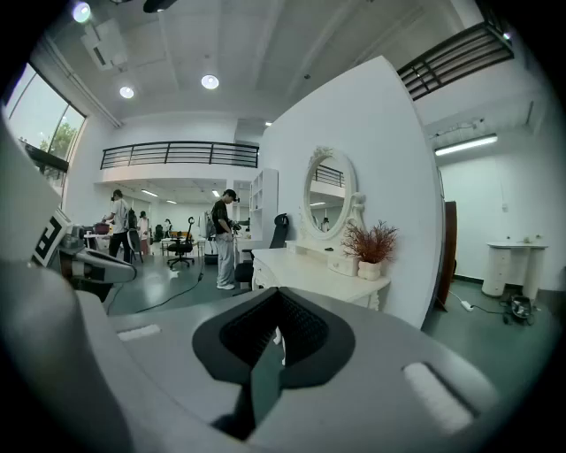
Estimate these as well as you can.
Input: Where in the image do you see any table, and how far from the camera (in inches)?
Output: (305,271), 26.7 in
